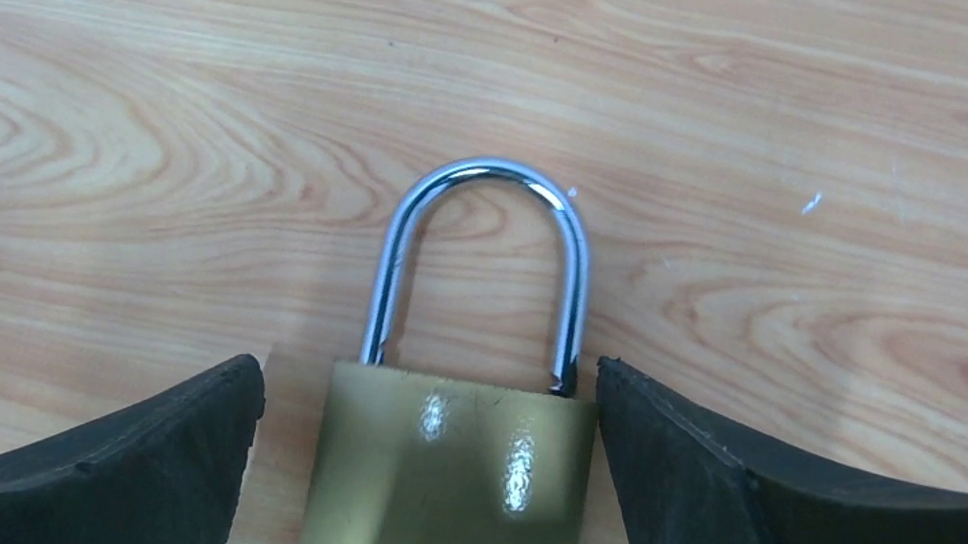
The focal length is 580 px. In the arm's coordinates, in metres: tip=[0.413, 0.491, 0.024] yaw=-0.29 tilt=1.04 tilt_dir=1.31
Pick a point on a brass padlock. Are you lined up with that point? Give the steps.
Brass padlock: pixel (454, 486)
Going straight down, the gripper lands at: (430, 370)
Error right in the image ≈ 0.006 m
Error up in the image ≈ -0.027 m
Image right, in the arm's axes = (cos(yaw), sin(yaw)) = (cos(-0.29), sin(-0.29)) = (0.958, -0.286)
Image up, in the arm's axes = (-sin(yaw), cos(yaw)) = (0.286, 0.958)
Move = error right × image right + error up × image up = 0.006 × (0.958, -0.286) + (-0.027) × (0.286, 0.958) = (-0.002, -0.028) m
Target = tip + move = (0.413, 0.491) + (-0.002, -0.028) = (0.411, 0.463) m
Length of the move = √((-0.002)² + (-0.028)²) = 0.028 m
Lined up (within 0.02 m)? 0.028 ≥ 0.02, so no
